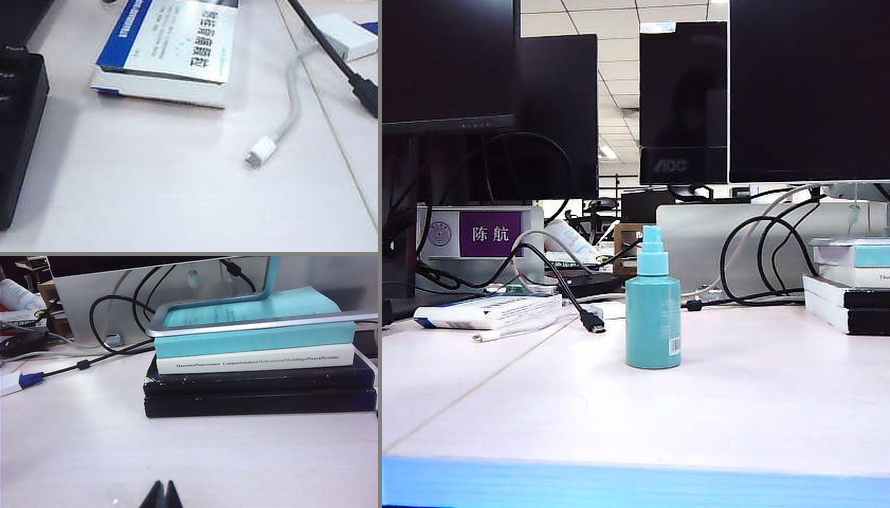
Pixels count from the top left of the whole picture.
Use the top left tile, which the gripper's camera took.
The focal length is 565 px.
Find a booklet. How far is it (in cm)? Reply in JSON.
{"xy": [167, 43], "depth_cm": 44.4}
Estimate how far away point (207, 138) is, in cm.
37.8
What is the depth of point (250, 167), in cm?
35.8
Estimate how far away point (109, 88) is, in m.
0.399
